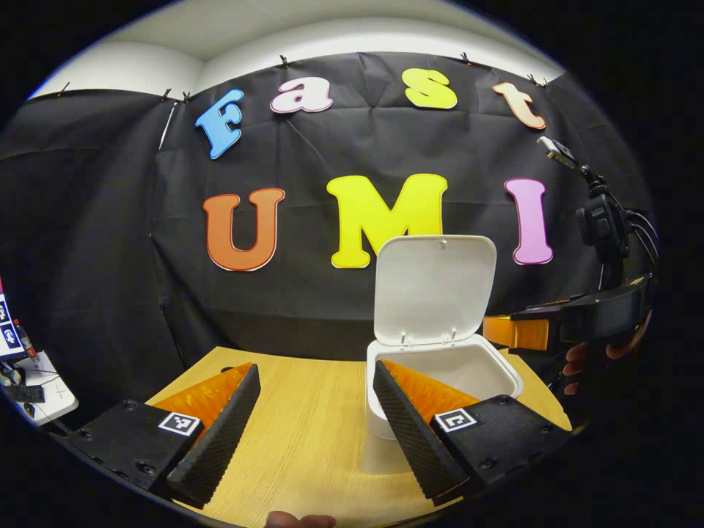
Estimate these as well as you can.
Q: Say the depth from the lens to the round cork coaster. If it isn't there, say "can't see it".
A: can't see it
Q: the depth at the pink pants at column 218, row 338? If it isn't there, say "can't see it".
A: can't see it
